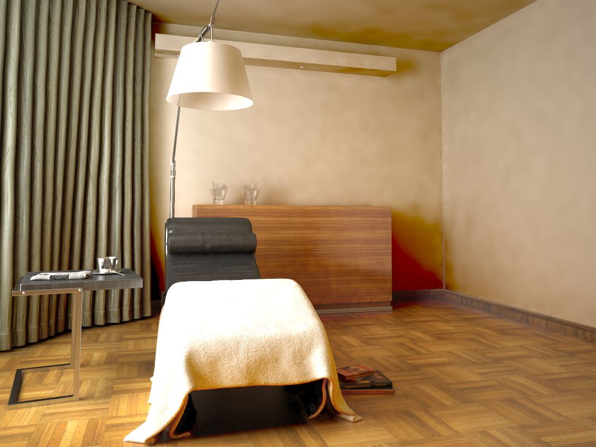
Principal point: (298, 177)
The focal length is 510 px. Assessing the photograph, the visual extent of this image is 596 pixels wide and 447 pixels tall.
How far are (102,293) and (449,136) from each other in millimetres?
3422

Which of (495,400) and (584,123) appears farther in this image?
(584,123)

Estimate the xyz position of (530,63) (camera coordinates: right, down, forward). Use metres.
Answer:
(1.81, -0.89, 4.00)

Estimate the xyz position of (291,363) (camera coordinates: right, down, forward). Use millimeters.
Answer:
(-24, 718, 1983)

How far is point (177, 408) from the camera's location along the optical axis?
72.5 inches

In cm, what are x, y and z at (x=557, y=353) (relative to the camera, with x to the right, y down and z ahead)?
(157, 106, 311)

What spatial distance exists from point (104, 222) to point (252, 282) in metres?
1.82

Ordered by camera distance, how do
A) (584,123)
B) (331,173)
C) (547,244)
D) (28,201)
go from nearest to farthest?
(28,201) < (584,123) < (547,244) < (331,173)

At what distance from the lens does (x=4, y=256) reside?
10.0 ft

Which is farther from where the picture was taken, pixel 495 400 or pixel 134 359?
pixel 134 359

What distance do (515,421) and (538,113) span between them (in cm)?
253

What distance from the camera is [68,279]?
238cm

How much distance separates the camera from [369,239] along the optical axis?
173 inches

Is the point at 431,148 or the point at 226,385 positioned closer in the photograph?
the point at 226,385

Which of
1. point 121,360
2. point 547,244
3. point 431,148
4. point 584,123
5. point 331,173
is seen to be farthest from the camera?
point 431,148

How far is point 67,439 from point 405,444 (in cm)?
123

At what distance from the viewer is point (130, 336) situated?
346 centimetres

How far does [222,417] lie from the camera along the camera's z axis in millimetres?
2102

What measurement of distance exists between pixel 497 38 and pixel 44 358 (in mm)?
4115

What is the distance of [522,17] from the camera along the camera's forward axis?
4.09 metres

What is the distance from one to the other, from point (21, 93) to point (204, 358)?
7.40 ft

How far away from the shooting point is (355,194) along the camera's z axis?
487cm

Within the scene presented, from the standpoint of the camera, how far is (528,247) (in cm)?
397
